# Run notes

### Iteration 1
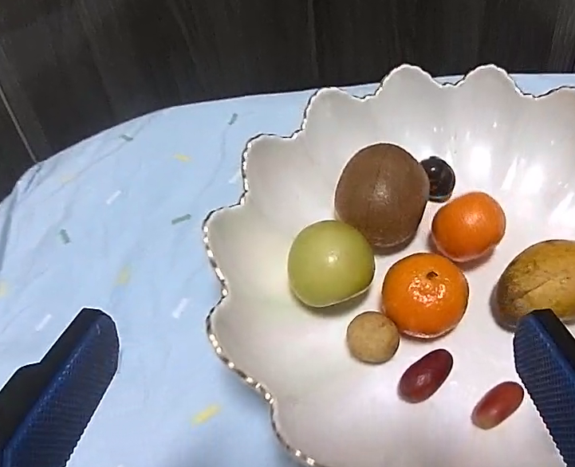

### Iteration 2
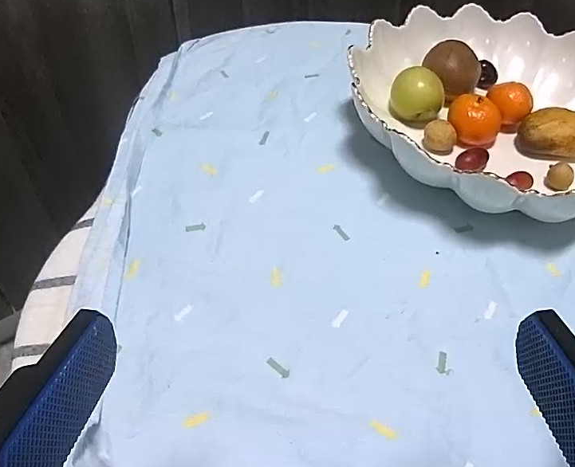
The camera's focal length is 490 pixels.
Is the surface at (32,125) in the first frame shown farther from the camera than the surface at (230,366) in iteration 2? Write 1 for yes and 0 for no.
1

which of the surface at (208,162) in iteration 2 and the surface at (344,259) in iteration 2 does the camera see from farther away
The surface at (208,162) in iteration 2.

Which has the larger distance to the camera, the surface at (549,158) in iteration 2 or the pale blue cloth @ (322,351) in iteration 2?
The surface at (549,158) in iteration 2.

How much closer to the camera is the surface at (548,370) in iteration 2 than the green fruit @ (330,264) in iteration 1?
16.0 centimeters.

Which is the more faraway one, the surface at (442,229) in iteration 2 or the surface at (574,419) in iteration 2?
The surface at (442,229) in iteration 2.

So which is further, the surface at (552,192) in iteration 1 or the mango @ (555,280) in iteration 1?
The surface at (552,192) in iteration 1.

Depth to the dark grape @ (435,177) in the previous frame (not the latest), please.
30.6 centimeters.

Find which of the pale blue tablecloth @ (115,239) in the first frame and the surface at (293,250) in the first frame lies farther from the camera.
The pale blue tablecloth @ (115,239) in the first frame.

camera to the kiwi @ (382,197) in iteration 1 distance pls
27.2 centimeters.

